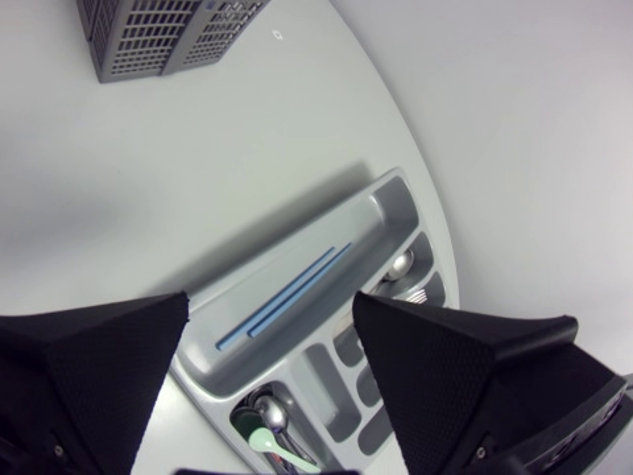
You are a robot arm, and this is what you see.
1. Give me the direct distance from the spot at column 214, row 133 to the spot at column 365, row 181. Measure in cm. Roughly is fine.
As the crow flies, the spot at column 214, row 133 to the spot at column 365, row 181 is 24 cm.
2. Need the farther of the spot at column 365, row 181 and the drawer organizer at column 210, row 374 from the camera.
For the spot at column 365, row 181 versus the drawer organizer at column 210, row 374, the deeper object is the spot at column 365, row 181.
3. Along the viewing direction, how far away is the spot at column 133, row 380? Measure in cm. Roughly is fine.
The z-distance from the camera to the spot at column 133, row 380 is 6 cm.
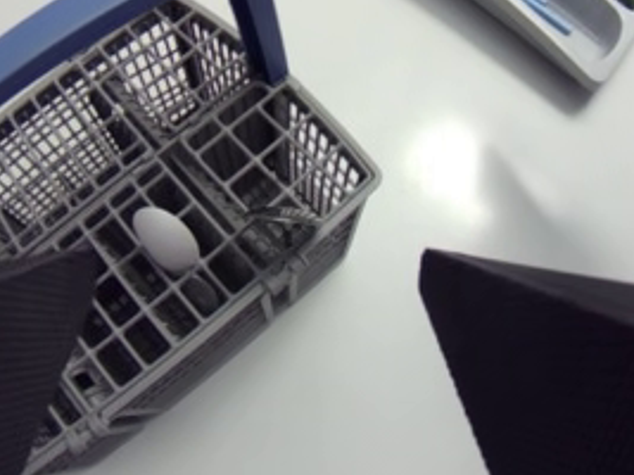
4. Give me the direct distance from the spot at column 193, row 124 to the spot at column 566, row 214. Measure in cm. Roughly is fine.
As the crow flies, the spot at column 193, row 124 to the spot at column 566, row 214 is 26 cm.
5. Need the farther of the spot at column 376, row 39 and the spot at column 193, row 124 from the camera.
For the spot at column 376, row 39 versus the spot at column 193, row 124, the deeper object is the spot at column 376, row 39.
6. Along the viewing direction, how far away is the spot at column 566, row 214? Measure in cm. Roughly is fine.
The z-distance from the camera to the spot at column 566, row 214 is 35 cm.
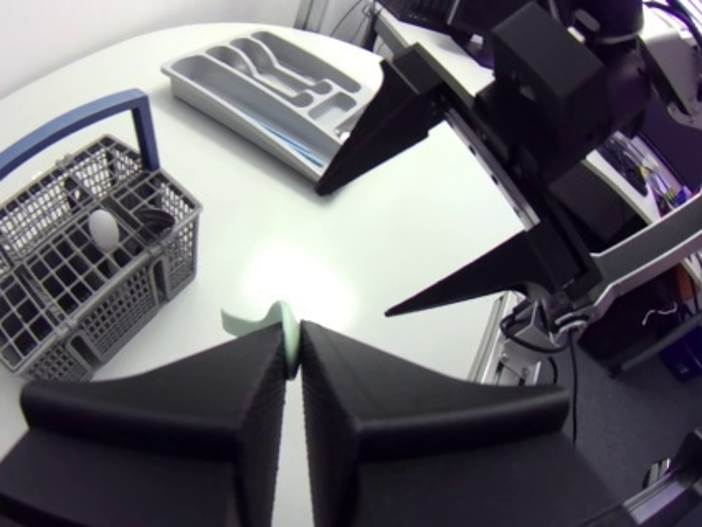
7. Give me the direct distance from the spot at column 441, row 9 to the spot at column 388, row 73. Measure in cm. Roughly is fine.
As the crow flies, the spot at column 441, row 9 to the spot at column 388, row 73 is 131 cm.
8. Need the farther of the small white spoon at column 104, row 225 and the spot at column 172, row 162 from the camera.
For the small white spoon at column 104, row 225 versus the spot at column 172, row 162, the deeper object is the spot at column 172, row 162.
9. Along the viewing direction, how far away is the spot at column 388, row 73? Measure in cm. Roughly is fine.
The z-distance from the camera to the spot at column 388, row 73 is 18 cm.
